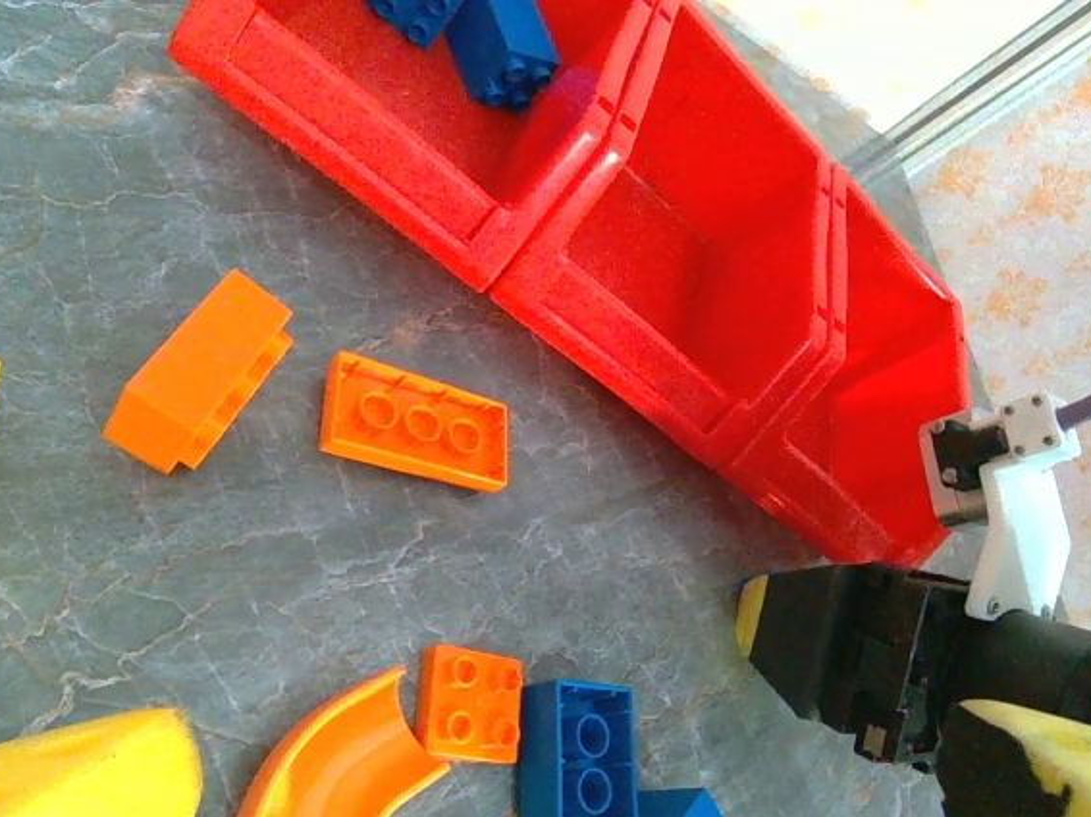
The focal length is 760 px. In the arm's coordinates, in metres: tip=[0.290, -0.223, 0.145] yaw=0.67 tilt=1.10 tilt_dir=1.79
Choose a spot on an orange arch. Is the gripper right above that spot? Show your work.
Orange arch: pixel (322, 810)
Where the gripper would land: (224, 799)
Offset right in the image: about 0.022 m
Offset up in the image: about -0.002 m
Image right, in the arm's axes = (cos(yaw), sin(yaw)) = (cos(0.67), sin(0.67)) = (0.784, 0.621)
Image up, in the arm's axes = (-sin(yaw), cos(yaw)) = (-0.621, 0.784)
Move = offset right * image right + offset up * image up = 0.022 * (0.784, 0.621) + (-0.002) * (-0.621, 0.784) = (0.018, 0.012) m
Target = tip + move = (0.290, -0.223) + (0.018, 0.012) = (0.308, -0.211) m
Length of the move = sqrt(0.018^2 + 0.012^2) = 0.022 m
Lined up (within 0.02 m)? 0.022 >= 0.02, so no
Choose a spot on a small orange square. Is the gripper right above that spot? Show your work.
Small orange square: pixel (469, 700)
Where the gripper would land: (224, 799)
Offset right in the image: about 0.066 m
Offset up in the image: about 0.030 m
Image right, in the arm's axes = (cos(yaw), sin(yaw)) = (cos(0.67), sin(0.67)) = (0.784, 0.621)
Image up, in the arm's axes = (-sin(yaw), cos(yaw)) = (-0.621, 0.784)
Move = offset right * image right + offset up * image up = 0.066 * (0.784, 0.621) + 0.030 * (-0.621, 0.784) = (0.033, 0.065) m
Target = tip + move = (0.290, -0.223) + (0.033, 0.065) = (0.323, -0.158) m
Length of the move = sqrt(0.033^2 + 0.065^2) = 0.073 m
Lined up (within 0.02 m)? 0.073 >= 0.02, so no
